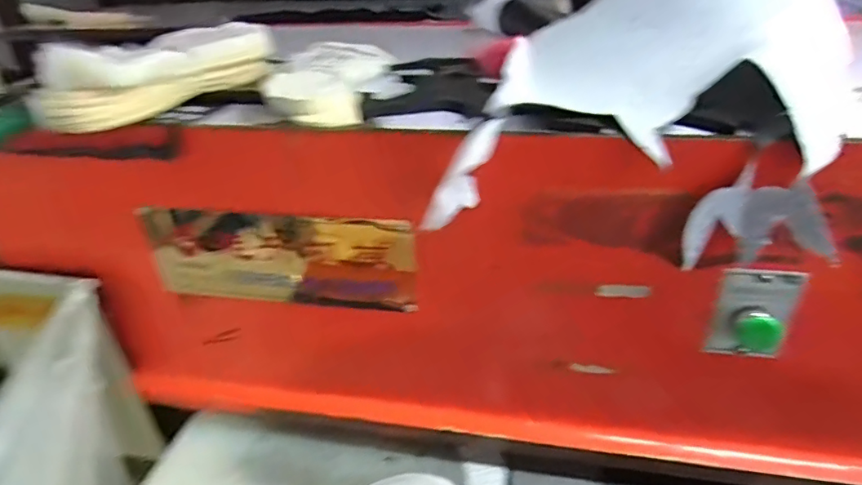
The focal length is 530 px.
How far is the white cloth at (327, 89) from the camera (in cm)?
56.4
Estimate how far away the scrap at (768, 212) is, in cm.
38.1
